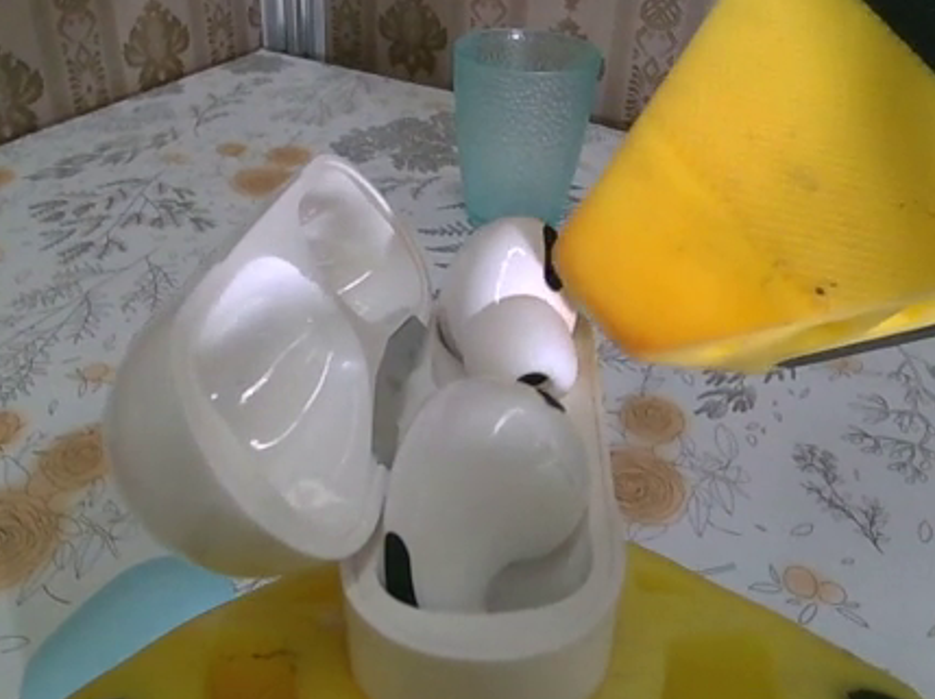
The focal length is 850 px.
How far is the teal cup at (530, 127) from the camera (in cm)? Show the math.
Real size ~ 6.9 cm
Opposite edges: (456, 127), (587, 127)
Size in pixels = 587 - 456 = 131 px
Distance = focal length * real size / size in pixels = 850 * 6.9 / 131 = 44.8 cm
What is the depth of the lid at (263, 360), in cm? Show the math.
Real size ~ 2.0 cm
Opposite edges: (192, 289), (383, 480)
Size in pixels = sqrt((383 - 192)**2 + (480 - 289)**2) = 270 px
Distance = focal length * real size / size in pixels = 850 * 2.0 / 270 = 6.3 cm
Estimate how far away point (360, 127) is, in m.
0.60
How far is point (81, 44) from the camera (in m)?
0.59
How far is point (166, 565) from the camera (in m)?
0.24
